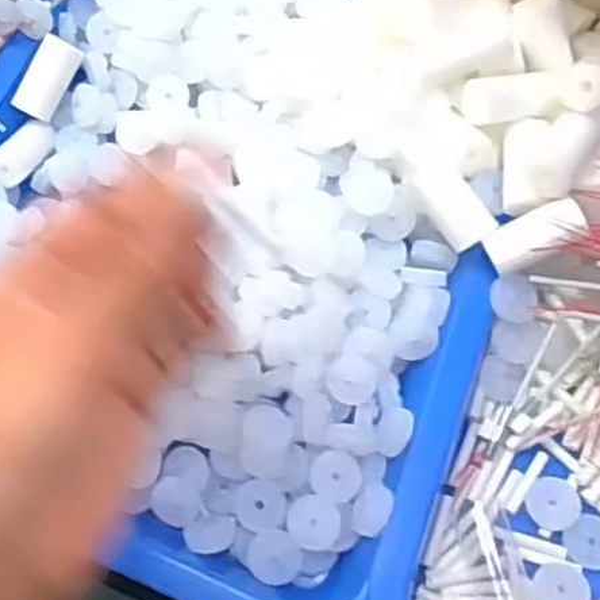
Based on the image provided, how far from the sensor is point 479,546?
35.0 cm

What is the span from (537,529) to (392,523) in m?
0.070

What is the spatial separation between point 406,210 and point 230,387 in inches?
4.42

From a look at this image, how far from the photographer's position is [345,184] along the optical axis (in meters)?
0.389

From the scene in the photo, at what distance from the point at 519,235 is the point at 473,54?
0.269ft

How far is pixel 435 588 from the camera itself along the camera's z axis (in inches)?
13.46

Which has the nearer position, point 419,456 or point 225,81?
point 419,456

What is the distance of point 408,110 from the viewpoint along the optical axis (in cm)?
38.2

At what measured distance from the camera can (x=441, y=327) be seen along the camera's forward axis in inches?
14.26

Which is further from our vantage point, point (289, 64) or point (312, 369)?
point (289, 64)

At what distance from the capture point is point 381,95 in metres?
0.385

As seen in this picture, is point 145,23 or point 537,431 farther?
point 145,23

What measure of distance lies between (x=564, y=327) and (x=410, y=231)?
0.077 m

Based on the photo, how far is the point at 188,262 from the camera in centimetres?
23.1

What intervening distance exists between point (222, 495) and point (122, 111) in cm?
19.2

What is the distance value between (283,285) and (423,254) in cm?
7.1

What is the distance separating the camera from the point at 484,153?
36.7 centimetres

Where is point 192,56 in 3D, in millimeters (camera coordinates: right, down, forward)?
(-53, -122, 400)

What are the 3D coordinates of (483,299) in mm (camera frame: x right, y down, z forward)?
(77, -1, 364)

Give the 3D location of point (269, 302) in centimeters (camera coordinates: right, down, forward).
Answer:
(-1.4, 0.1, 35.5)

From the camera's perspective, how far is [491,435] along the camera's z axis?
36.6 cm
